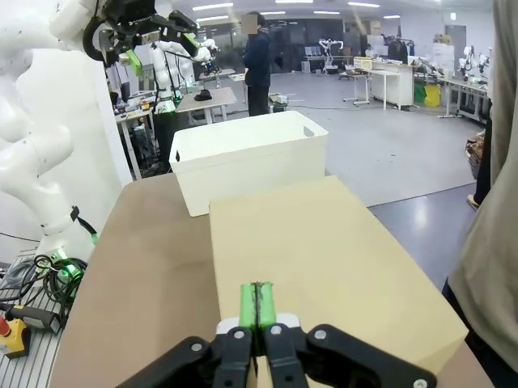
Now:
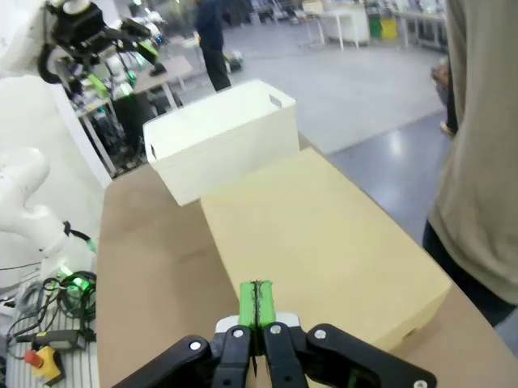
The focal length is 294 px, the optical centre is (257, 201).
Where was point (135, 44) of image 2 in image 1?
[179, 35]
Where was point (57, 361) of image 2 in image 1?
[25, 337]
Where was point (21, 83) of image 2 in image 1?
[68, 69]
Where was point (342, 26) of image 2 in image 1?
[388, 86]
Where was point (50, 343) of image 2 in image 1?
[24, 318]
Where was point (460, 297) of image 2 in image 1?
[470, 357]
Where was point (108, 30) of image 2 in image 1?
[157, 16]
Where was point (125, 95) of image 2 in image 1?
[166, 112]
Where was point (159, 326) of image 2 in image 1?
[134, 326]
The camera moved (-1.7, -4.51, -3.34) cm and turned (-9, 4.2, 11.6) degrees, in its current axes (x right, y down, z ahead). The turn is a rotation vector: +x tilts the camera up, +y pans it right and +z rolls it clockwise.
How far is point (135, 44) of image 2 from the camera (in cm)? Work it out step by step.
Match in image 1: (179, 35)
Lens distortion: too large to triangulate
Estimated depth ≈ 36.7 cm
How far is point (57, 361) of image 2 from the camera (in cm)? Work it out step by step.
Match in image 1: (25, 337)
Lens distortion: too large to triangulate
Estimated depth ≈ 54.5 cm
